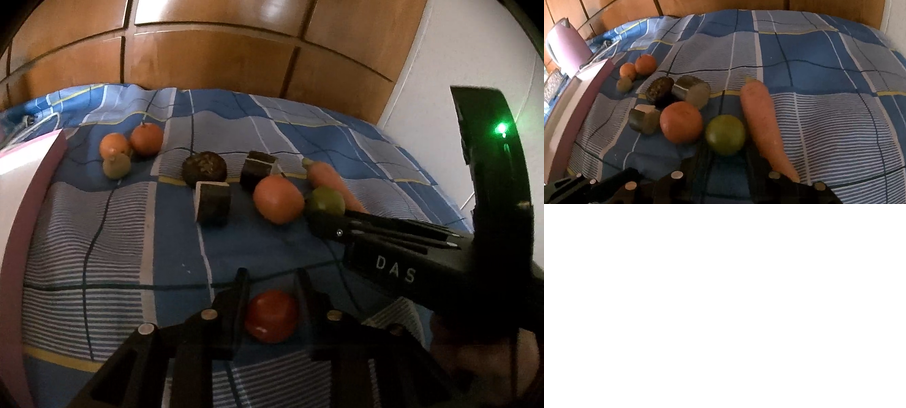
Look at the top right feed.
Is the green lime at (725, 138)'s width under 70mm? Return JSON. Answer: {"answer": true}
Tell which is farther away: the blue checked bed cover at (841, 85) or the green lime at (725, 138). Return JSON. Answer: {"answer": "blue checked bed cover"}
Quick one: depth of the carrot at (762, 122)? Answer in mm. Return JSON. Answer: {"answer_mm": 121}
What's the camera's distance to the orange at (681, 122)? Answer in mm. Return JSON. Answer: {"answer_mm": 125}
